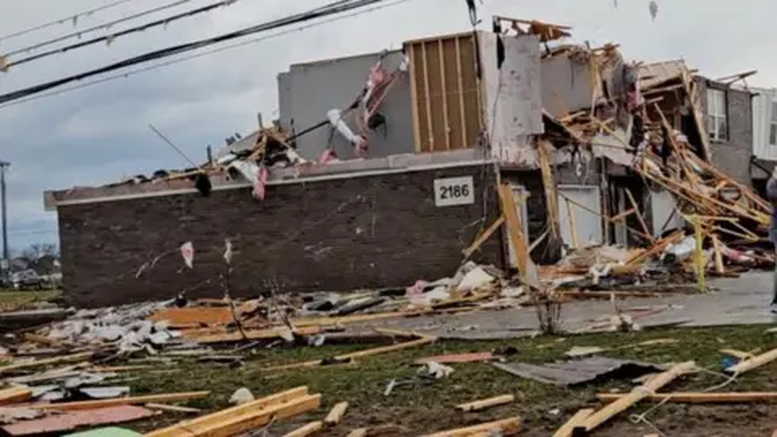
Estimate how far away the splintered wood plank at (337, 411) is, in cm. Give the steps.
Opposite edges: (345, 401), (327, 425)
Actual size ≈ 22.2 cm
Size in the image = √((345 − 327)² + (425 − 401)²) = 30 px
Focal length ≈ 1120 px
Depth = focal length × actual size / size in the image = 1120 × 22.2 / 30 = 828.8 cm
